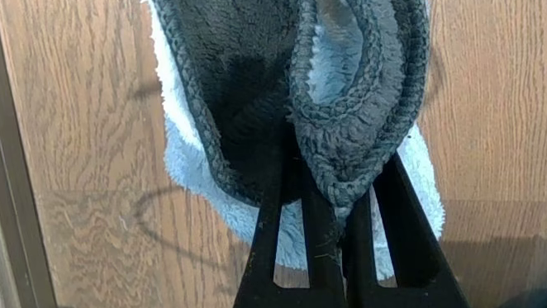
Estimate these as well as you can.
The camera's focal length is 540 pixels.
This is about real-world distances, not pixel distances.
I'm wondering how far the spot at pixel (502, 178) is from the spot at pixel (45, 222).
About 18.0 inches
What's the depth to the spot at pixel (445, 68)?
About 18.5 inches
The spot at pixel (481, 260) and the spot at pixel (545, 239): distance?
About 2.6 inches
